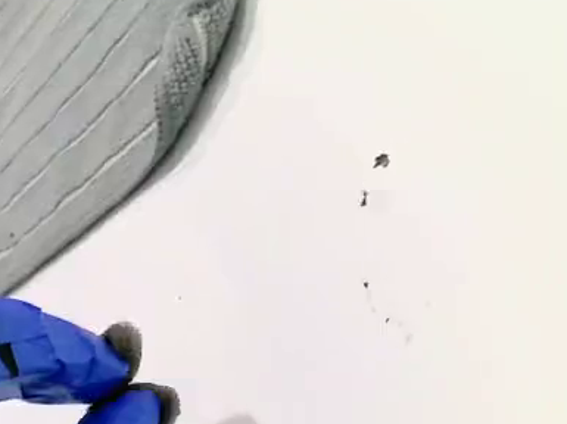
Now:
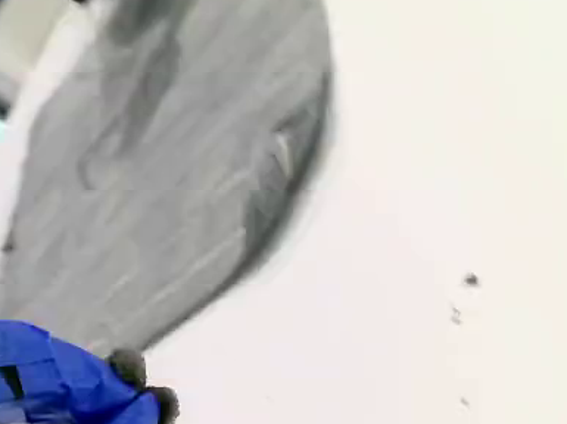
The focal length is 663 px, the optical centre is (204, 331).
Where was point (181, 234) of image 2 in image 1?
[93, 131]
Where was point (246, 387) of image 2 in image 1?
[161, 294]
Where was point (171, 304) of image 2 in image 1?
[82, 207]
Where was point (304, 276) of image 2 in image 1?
[220, 171]
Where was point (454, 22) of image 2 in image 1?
out of view
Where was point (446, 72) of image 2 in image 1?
out of view
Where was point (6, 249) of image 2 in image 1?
out of view
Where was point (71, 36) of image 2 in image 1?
out of view
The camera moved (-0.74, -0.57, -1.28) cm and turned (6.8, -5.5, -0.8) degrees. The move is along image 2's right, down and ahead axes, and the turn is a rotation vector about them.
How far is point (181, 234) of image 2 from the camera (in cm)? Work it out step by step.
In image 1: (93, 131)
Lens distortion: small
With the camera's turn undone = (93, 131) rotated by (-6.8, 5.5, 0.8) degrees = (162, 215)
Parallax in x = 162 - 181 = -19 px
Pixels from centre = 162 - 204 = -42 px
Depth = (focal length * move right - pixels from centre * move ahead) / parallax = (663 * (-0.74) - (-42) * (-1.28)) / (-19) = (-490.62 - 53.76) / (-19) = -544.38 / (-19) = 28.7 cm
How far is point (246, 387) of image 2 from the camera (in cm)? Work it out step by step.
In image 1: (161, 294)
Lens distortion: small
With the camera's turn undone = (161, 294) rotated by (-6.8, 5.5, 0.8) degrees = (225, 373)
Parallax in x = 225 - 246 = -21 px
Pixels from centre = 225 - 204 = 21 px
Depth = (focal length * move right - pixels from centre * move ahead) / parallax = (663 * (-0.74) - 21 * (-1.28)) / (-21) = (-490.62 - (-26.88)) / (-21) = -463.74 / (-21) = 22.1 cm
